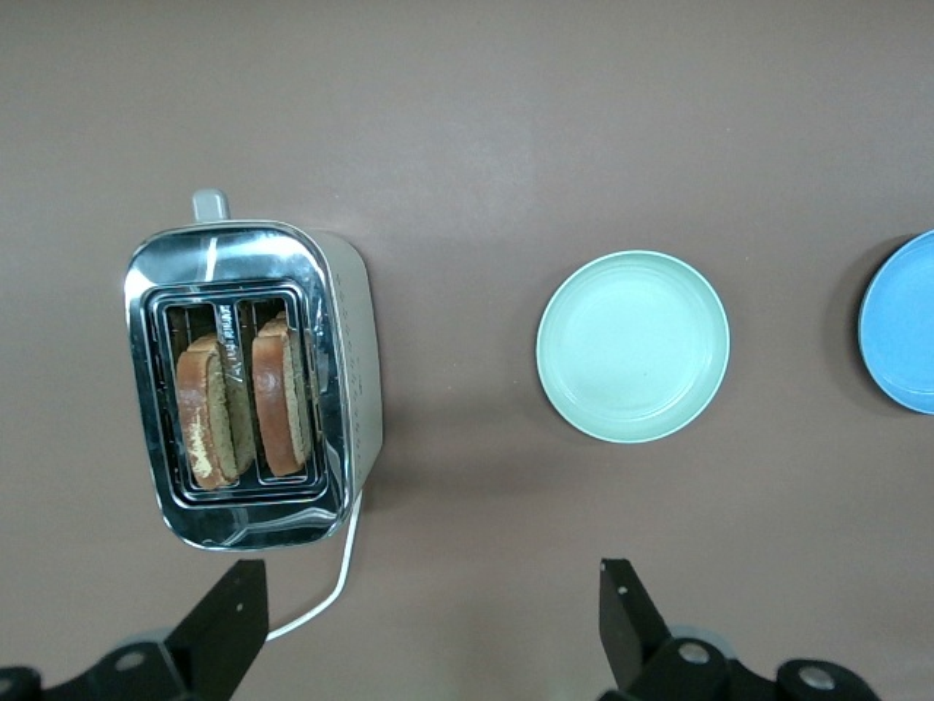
What's the left-right, up-down, front-back correction to get the jaws on the silver toaster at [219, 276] (centimetres)? Roughly is fine.
left: 17; up: 10; forward: 25
hmm, the bread slice at [278, 380]... left of my hand or right?
left
vertical distance from gripper axis to the bread slice at [278, 380] (end-effector frame) (centimetres)? Roughly is fine.
up: 3
Still short of the bread slice at [278, 380] after the jaws advance 10 cm straight ahead? Answer yes or no.
Yes
